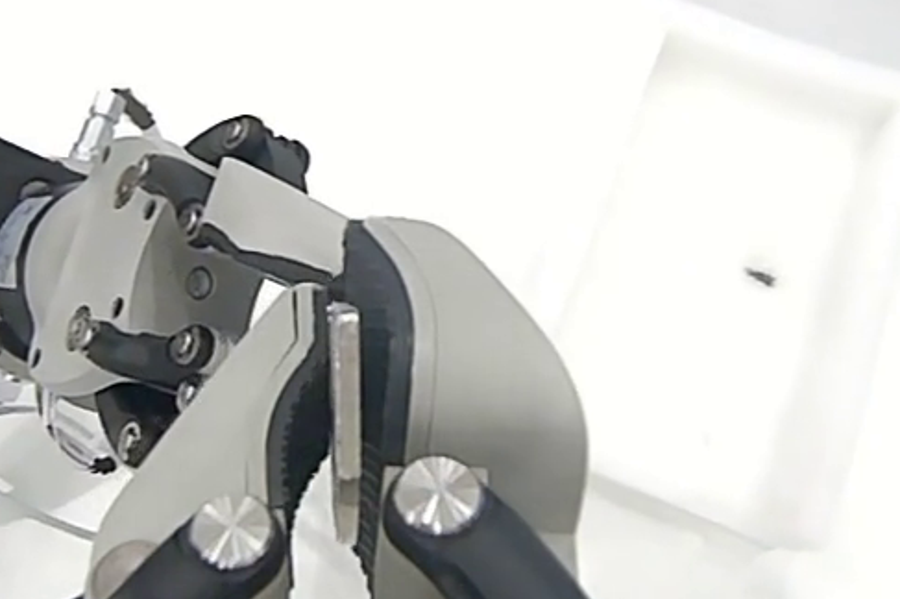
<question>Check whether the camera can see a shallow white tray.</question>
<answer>Yes</answer>
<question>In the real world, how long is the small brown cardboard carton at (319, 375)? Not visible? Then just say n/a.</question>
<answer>n/a</answer>
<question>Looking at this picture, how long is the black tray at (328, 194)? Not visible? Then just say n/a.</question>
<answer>n/a</answer>
